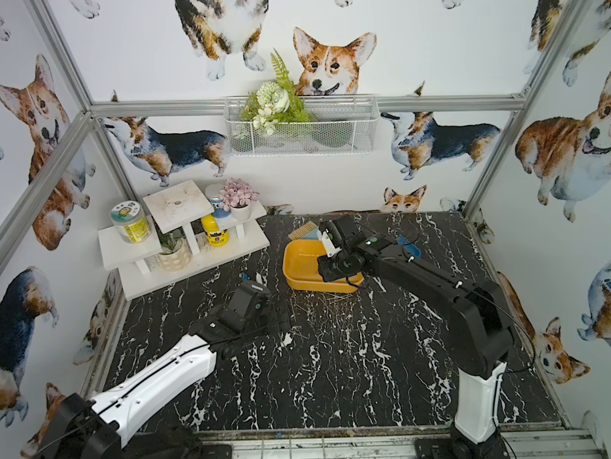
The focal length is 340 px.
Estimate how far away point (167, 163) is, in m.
1.10
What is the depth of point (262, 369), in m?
0.89
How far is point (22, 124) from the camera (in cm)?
72.5
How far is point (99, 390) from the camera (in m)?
0.87
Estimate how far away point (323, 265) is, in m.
0.84
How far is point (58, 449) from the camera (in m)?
0.41
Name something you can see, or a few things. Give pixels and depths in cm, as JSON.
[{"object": "white tiered display shelf", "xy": [192, 239], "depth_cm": 106.0}, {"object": "small green plant woven pot", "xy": [175, 253], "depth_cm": 102.8}, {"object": "aluminium front rail frame", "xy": [258, 456], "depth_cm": 76.4}, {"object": "yellow bottle with blue cap", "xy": [216, 237], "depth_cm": 109.2}, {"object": "pink flowers in white pot", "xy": [236, 197], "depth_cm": 92.9}, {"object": "artificial green white flower bouquet", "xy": [277, 101], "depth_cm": 78.5}]
